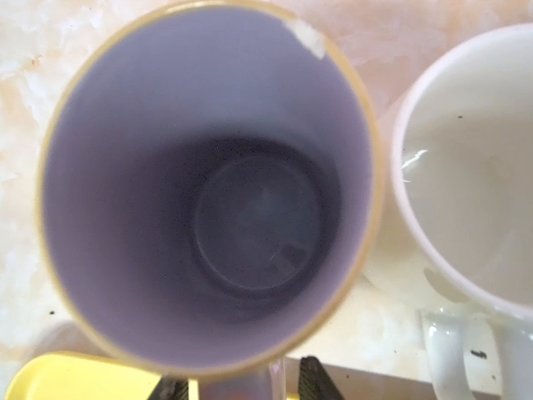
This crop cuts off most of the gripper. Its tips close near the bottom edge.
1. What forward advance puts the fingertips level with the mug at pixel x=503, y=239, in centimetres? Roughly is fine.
7
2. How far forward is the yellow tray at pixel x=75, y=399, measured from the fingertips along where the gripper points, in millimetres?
53
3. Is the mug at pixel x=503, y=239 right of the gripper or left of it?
right
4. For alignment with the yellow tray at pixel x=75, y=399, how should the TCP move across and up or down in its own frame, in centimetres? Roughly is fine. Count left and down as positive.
(+10, +10)
